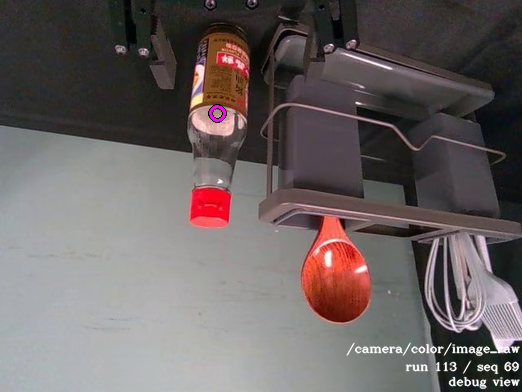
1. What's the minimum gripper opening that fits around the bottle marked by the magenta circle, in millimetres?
About 45 millimeters
